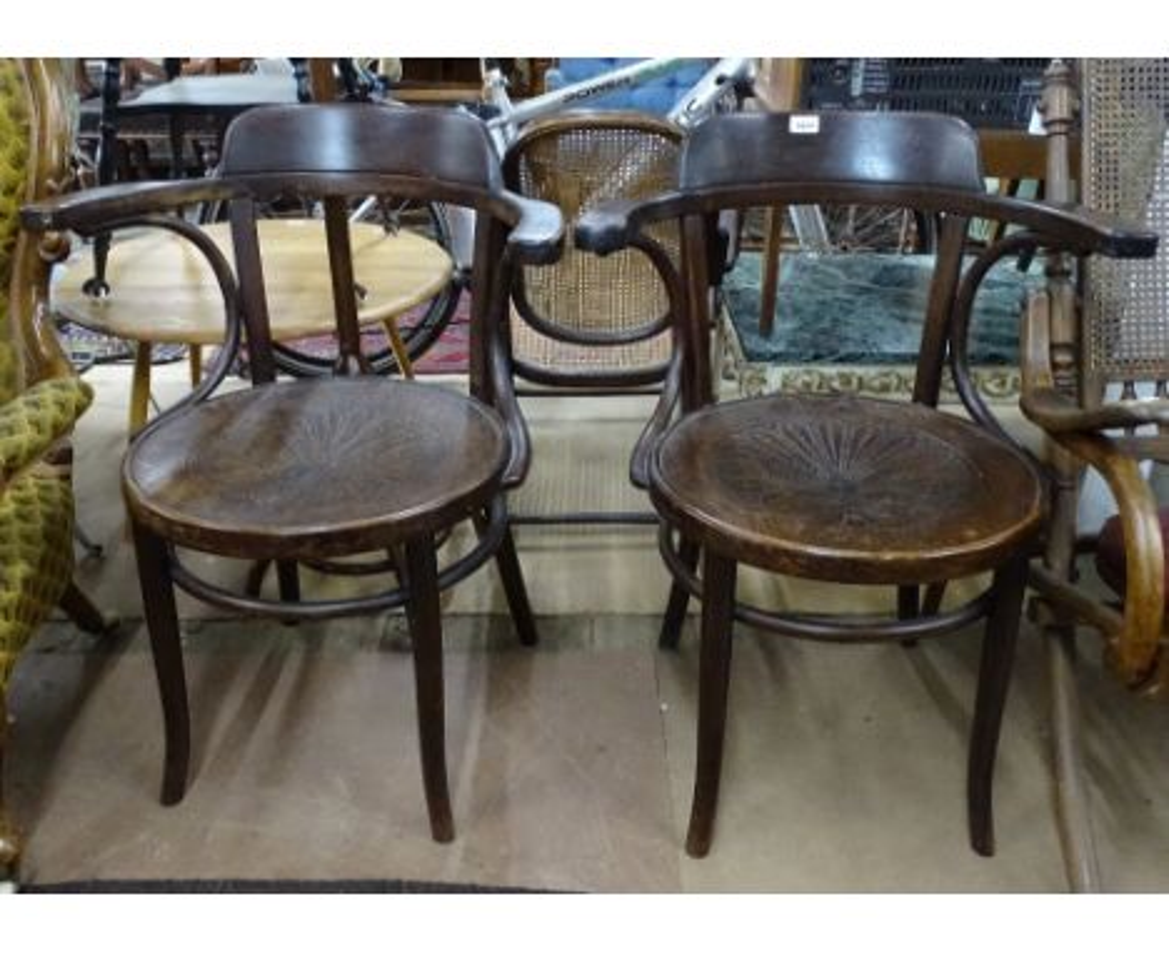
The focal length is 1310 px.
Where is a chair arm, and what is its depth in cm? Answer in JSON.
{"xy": [1000, 208], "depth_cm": 141.1}
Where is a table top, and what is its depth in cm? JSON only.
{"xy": [293, 280], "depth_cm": 202.6}
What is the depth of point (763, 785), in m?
1.526
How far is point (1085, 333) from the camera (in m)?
1.450
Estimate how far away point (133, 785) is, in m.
1.513
